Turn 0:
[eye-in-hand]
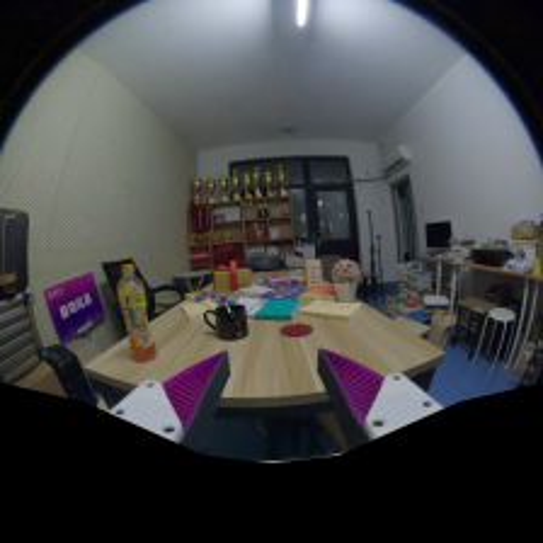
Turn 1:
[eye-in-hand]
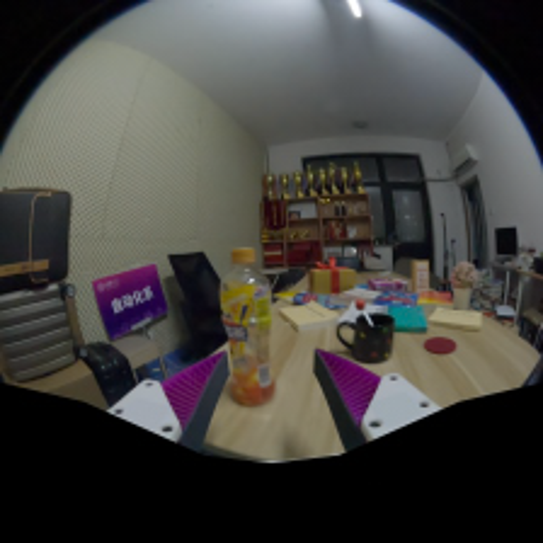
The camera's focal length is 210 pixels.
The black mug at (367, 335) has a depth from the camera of 0.36 meters.
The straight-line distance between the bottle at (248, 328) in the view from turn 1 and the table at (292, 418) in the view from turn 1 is 0.14 meters.
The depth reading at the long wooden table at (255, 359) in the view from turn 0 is 0.42 meters.
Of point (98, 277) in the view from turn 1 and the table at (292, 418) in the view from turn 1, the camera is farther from point (98, 277) in the view from turn 1.
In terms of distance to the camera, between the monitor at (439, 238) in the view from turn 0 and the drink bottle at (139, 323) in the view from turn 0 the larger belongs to the monitor.
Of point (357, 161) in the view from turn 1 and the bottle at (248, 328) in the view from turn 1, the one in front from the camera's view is the bottle at (248, 328) in the view from turn 1.
